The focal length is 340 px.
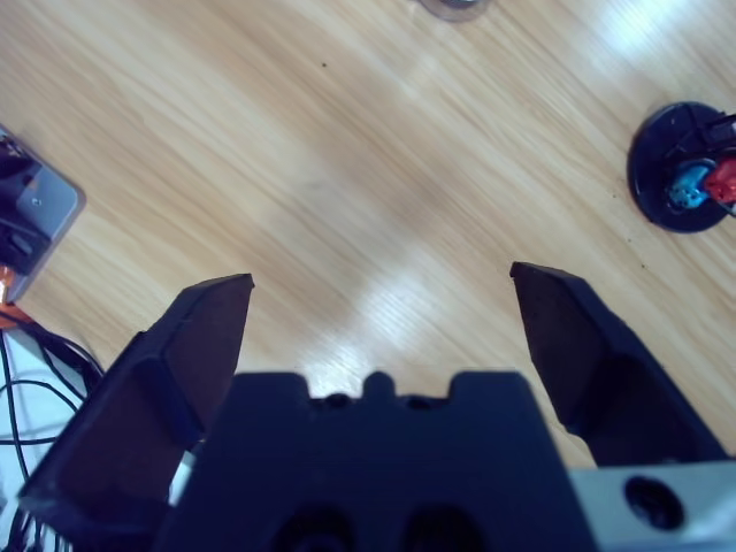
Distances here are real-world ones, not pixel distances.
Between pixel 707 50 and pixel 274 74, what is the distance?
1.222ft

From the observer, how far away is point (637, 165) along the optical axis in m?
0.28

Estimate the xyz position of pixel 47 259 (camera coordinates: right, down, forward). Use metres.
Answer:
(-0.262, -0.026, 0.266)

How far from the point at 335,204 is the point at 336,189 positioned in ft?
0.04

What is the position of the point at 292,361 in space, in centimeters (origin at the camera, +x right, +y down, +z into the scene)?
(-7.1, 5.8, 28.8)

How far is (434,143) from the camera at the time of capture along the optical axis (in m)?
0.28

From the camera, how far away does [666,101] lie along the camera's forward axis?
0.934 ft

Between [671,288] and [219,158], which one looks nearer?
[219,158]

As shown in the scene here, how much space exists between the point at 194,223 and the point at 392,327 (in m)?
0.18

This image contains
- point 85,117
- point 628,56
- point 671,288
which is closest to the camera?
point 85,117

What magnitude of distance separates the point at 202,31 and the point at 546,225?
31.3 cm

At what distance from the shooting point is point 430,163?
0.28 metres

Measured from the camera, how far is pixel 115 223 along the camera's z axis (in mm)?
267

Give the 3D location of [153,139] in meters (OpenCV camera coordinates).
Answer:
(-0.173, -0.118, 0.262)

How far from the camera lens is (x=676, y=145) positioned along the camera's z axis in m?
0.28

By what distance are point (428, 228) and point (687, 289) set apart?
244 millimetres

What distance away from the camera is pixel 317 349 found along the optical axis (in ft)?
0.94

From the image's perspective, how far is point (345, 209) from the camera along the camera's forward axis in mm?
278

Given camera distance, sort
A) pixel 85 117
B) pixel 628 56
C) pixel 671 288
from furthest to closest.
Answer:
pixel 671 288 → pixel 628 56 → pixel 85 117

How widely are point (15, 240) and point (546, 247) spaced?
416 mm

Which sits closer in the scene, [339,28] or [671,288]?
[339,28]

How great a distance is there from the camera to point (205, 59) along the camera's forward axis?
259 millimetres
